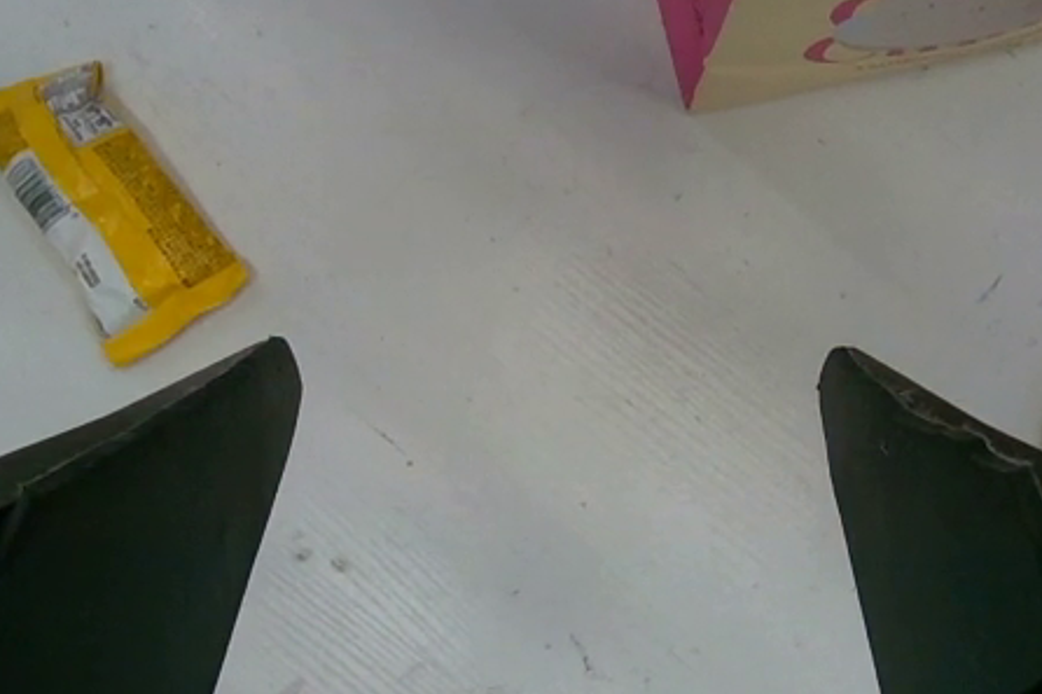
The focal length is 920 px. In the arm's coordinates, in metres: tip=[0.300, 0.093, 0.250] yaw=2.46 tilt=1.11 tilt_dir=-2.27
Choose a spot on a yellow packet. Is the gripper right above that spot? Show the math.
Yellow packet: pixel (153, 262)
Where the gripper would land: (558, 430)
Offset right in the picture: about -0.166 m
Offset up in the picture: about 0.063 m
Picture right, in the arm's axes = (cos(yaw), sin(yaw)) = (cos(2.46), sin(2.46)) = (-0.777, 0.630)
Picture up, in the arm's axes = (-sin(yaw), cos(yaw)) = (-0.630, -0.777)
Move = offset right * picture right + offset up * picture up = -0.166 * (-0.777, 0.630) + 0.063 * (-0.630, -0.777) = (0.089, -0.154) m
New position = tip + move = (0.300, 0.093) + (0.089, -0.154) = (0.389, -0.061) m
Length of the move = sqrt(0.089^2 + (-0.154)^2) = 0.178 m
Lined up (within 0.02 m)? 0.178 >= 0.02, so no
